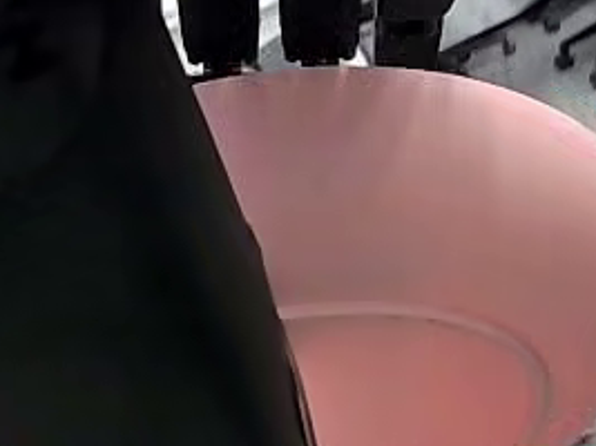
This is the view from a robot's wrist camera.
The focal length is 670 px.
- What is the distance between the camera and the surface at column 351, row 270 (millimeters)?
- 110 mm.
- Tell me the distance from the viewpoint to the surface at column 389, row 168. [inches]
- 4.5 in.
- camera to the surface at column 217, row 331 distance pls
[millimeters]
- 76 mm.
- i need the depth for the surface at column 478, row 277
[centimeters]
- 11.2 cm.
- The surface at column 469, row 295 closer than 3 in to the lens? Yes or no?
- No.
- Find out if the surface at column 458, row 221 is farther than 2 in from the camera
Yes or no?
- Yes.
